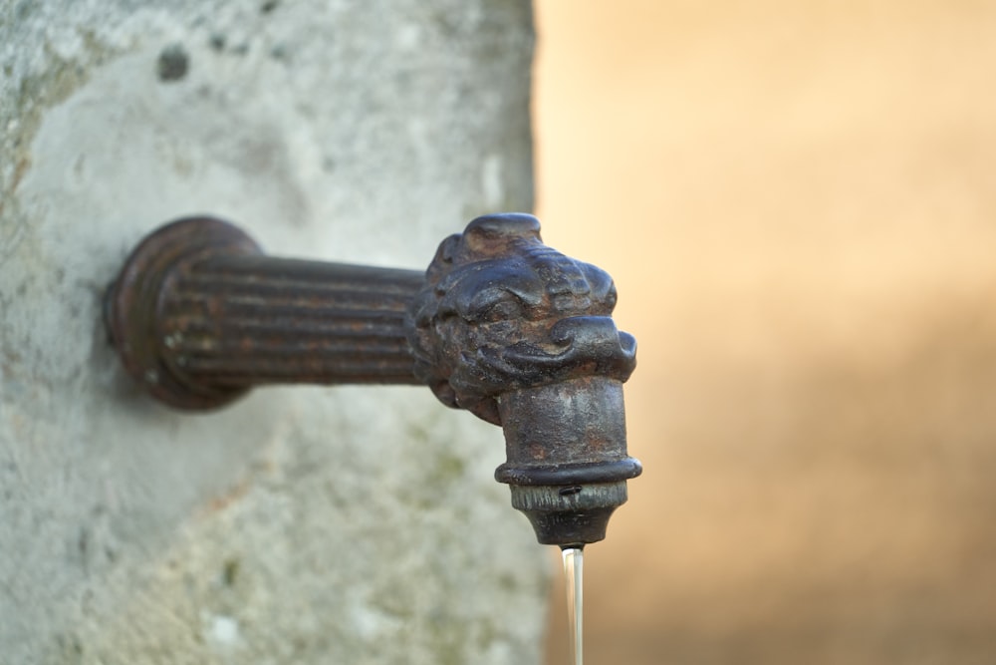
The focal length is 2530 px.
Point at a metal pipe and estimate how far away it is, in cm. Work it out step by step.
Position in the image: (403, 333)
Endpoints: (117, 281), (619, 397)
Size in the image = √((619 - 117)² + (397 - 281)²) = 515 px
Actual size ≈ 18.6 cm
Distance = focal length · actual size / size in the image = 2530 · 18.6 / 515 = 91.4 cm
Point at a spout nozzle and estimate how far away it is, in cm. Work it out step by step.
Position in the image: (567, 457)
Endpoints: (567, 381), (569, 546)
Size in the image = √((569 - 567)² + (546 - 381)²) = 165 px
Actual size ≈ 5.7 cm
Distance = focal length · actual size / size in the image = 2530 · 5.7 / 165 = 87.4 cm
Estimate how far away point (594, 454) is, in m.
0.866
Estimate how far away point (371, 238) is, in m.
1.179
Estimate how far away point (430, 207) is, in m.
1.205
